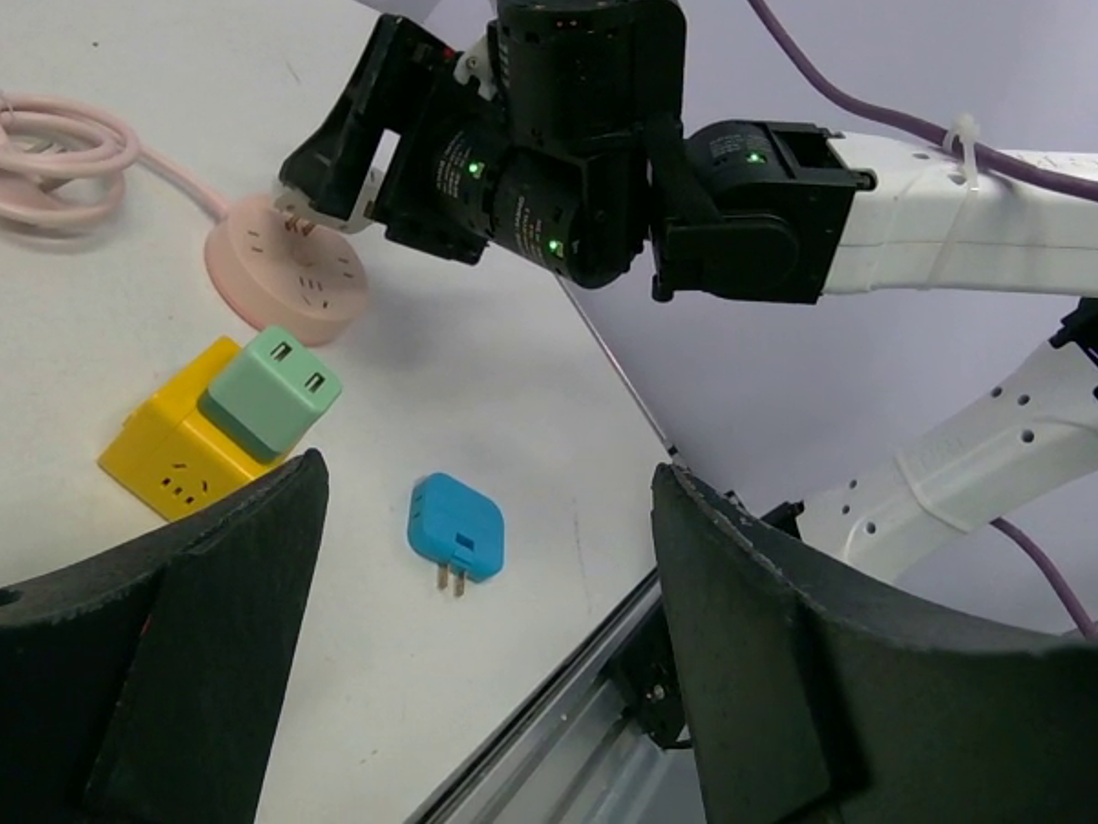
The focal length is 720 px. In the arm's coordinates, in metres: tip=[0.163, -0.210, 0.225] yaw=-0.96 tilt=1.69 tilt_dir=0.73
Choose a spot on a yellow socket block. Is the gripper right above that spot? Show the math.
Yellow socket block: pixel (167, 457)
Where the gripper would land: (75, 767)
Error right in the picture: about -0.029 m, after correcting for the viewing angle (in raw pixels, the point is right of the landing spot)
Error up in the picture: about 0.106 m
Picture right, in the arm's axes = (cos(yaw), sin(yaw)) = (cos(-0.96), sin(-0.96)) = (0.574, -0.819)
Picture up, in the arm's axes = (-sin(yaw), cos(yaw)) = (0.819, 0.574)
Move = error right * picture right + error up * picture up = -0.029 * (0.574, -0.819) + 0.106 * (0.819, 0.574) = (0.070, 0.085) m
Goal = tip + move = (0.163, -0.210) + (0.070, 0.085) = (0.233, -0.125) m
Distance to move = sqrt(0.070^2 + 0.085^2) = 0.110 m
Lined up (within 0.02 m)? 0.110 >= 0.02, so no
